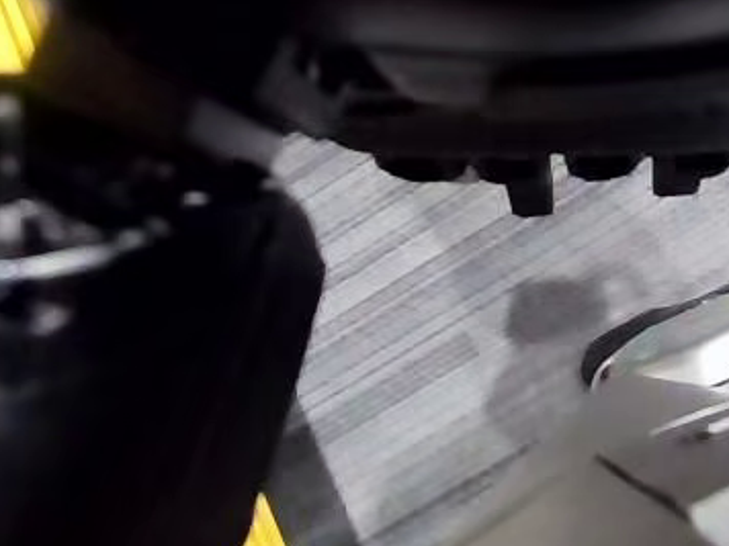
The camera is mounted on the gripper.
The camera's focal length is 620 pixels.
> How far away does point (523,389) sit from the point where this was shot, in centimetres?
approximately 64.1 cm
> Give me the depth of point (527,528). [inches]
approximately 3.2 in
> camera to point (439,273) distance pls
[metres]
approximately 0.686 m
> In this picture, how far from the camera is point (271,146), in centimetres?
approximately 6.6 cm
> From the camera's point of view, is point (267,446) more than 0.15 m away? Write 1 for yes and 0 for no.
0
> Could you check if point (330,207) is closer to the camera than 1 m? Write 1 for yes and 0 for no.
1
